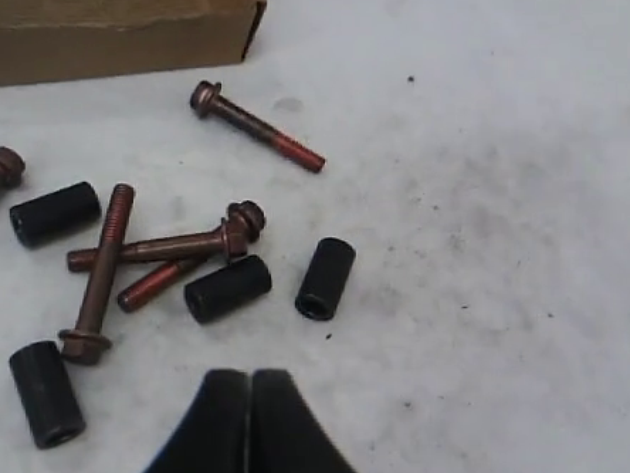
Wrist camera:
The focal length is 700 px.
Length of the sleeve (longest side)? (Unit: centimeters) 3.6 centimeters
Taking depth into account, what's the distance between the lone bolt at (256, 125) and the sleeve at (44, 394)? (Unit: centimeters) 16.5 centimeters
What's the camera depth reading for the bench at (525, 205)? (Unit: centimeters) 36.1 centimeters
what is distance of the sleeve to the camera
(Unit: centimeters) 24.3 centimeters
